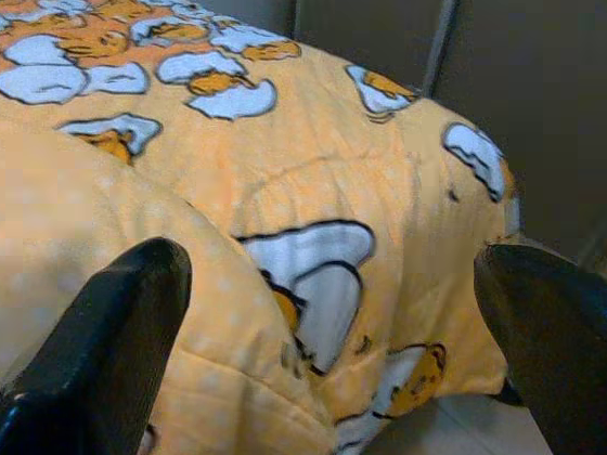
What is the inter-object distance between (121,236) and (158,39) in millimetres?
558

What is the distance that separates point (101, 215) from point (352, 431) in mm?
345

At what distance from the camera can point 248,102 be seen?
552 millimetres

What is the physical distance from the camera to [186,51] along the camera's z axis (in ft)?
2.277

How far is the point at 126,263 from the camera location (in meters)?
0.085

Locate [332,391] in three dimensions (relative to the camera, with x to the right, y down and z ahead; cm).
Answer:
(2.9, 16.7, 45.0)

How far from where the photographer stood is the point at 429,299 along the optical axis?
55.1 cm

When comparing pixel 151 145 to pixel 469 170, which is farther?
pixel 469 170

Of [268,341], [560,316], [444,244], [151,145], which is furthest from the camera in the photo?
[444,244]

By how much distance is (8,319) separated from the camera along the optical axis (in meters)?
0.276

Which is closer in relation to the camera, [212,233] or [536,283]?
[536,283]

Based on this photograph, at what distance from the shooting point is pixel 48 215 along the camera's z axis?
30.3cm

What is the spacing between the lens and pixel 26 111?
1.565 ft

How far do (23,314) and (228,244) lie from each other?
14.5 centimetres

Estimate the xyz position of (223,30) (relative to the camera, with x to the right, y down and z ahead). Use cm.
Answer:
(-15.0, -37.2, 81.6)

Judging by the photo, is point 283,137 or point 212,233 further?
point 283,137

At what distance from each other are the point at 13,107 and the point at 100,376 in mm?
537

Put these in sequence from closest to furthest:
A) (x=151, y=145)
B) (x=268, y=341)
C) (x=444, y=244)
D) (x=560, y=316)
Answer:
(x=560, y=316), (x=268, y=341), (x=151, y=145), (x=444, y=244)

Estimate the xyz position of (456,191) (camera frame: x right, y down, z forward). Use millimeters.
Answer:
(187, -44, 535)

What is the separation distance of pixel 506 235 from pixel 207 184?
0.467m

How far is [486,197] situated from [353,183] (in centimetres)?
22.1

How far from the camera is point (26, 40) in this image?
0.673 meters

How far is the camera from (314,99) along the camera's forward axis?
1.922 feet
